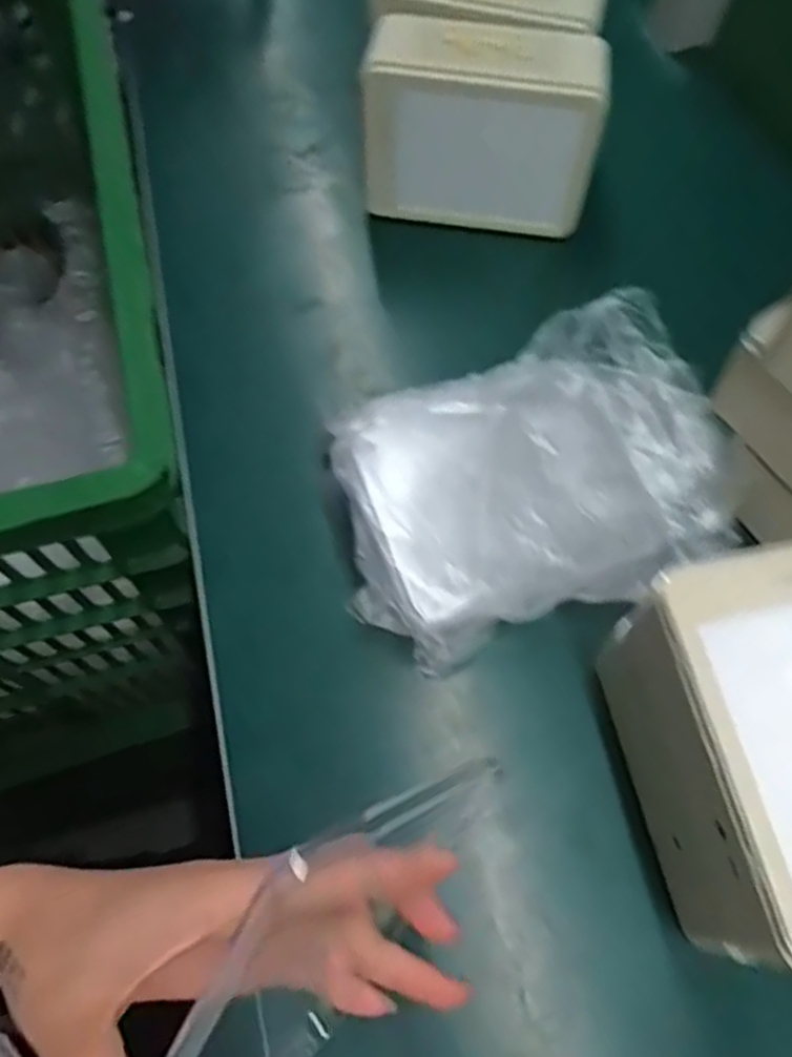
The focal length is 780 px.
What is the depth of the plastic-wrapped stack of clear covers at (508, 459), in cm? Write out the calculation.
Edges: (351, 611), (723, 436)
Real size: about 21.7 cm
Apparent size = sqrt((723 - 351)^2 + (611 - 436)^2) = 411 px
Depth = focal length * real size / apparent size = 780 * 21.7 / 411 = 41.2 cm
